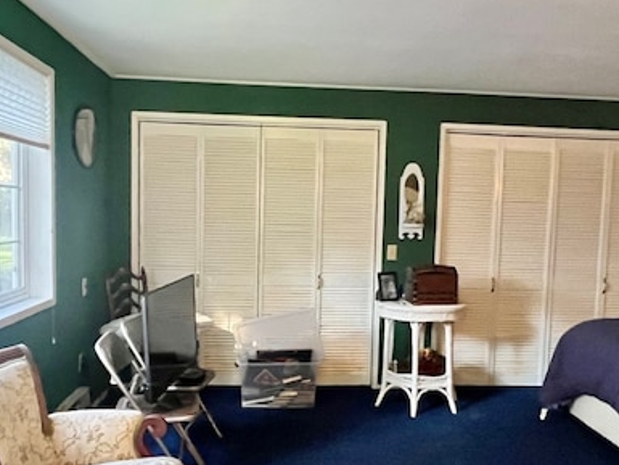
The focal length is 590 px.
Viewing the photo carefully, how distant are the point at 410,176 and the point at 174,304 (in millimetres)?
2173

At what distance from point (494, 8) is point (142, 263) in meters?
3.07

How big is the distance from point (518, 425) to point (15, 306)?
319cm

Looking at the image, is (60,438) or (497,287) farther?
(497,287)

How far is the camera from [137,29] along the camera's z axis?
10.8ft

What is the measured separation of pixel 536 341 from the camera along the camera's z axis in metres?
4.76

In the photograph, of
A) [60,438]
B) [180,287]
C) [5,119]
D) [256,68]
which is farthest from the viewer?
[256,68]

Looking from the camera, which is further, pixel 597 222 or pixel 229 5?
pixel 597 222

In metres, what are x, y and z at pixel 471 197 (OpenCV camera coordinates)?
(1.29, -0.28, 4.70)

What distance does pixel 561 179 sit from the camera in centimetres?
471

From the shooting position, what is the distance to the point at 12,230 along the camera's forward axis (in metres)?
3.13

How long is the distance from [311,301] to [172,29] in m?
2.27

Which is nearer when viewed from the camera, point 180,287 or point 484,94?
point 180,287

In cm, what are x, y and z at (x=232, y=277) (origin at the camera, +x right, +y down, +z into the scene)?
(-60, 35, 461)

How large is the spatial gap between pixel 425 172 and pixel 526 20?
1.85m

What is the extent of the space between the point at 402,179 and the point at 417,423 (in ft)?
6.02

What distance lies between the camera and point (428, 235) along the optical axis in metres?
4.67

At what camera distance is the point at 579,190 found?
473 cm

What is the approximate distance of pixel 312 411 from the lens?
13.6ft

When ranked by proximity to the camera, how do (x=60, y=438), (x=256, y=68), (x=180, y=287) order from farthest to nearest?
(x=256, y=68) → (x=180, y=287) → (x=60, y=438)

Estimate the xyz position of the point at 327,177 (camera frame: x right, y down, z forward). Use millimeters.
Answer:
(140, -420, 4616)

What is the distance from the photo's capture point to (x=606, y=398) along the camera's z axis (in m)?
3.33

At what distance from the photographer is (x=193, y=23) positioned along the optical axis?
313 cm
